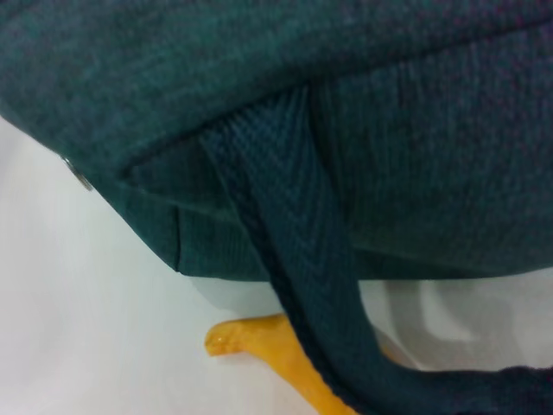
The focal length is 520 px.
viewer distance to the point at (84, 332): 250 millimetres
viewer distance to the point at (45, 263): 265 millimetres
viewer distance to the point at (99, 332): 250 millimetres
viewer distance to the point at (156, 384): 237 millimetres
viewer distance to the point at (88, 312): 254 millimetres
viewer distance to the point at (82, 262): 264 millimetres
